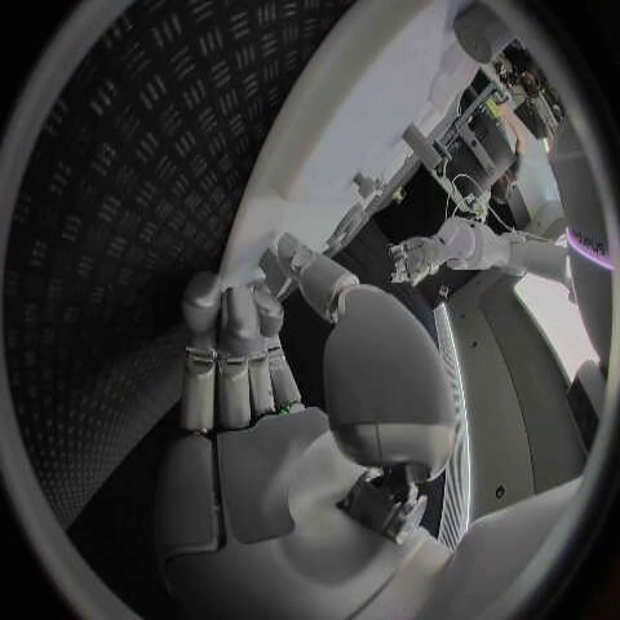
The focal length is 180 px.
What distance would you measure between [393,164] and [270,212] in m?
0.215

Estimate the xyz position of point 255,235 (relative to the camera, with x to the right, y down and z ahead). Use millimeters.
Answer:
(-28, -34, 93)

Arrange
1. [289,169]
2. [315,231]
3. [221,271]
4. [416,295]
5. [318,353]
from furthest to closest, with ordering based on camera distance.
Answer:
[416,295], [318,353], [315,231], [221,271], [289,169]

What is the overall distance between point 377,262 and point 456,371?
1.602m

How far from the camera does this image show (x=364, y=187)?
106 mm

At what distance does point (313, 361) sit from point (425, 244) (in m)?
0.611

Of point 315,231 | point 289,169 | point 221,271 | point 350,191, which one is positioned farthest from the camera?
point 315,231

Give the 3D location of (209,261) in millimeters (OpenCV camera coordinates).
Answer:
(-49, -20, 81)

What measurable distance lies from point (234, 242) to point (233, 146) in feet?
0.132

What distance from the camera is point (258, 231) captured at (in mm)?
93

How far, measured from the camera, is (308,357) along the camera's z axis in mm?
796

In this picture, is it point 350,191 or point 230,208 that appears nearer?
point 230,208

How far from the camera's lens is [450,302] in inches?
95.74

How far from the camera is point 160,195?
0.120ft

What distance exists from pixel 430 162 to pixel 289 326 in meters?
0.750

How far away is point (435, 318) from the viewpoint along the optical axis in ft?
8.268

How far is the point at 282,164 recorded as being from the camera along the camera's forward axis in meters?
0.057

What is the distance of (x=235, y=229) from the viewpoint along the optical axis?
0.076 metres

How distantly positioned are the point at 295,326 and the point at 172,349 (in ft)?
2.411

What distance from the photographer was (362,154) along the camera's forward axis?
85mm

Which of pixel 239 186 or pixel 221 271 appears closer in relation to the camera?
pixel 239 186

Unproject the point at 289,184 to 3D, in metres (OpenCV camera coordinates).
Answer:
(-0.006, -0.038, 0.059)

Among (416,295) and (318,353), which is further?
(416,295)
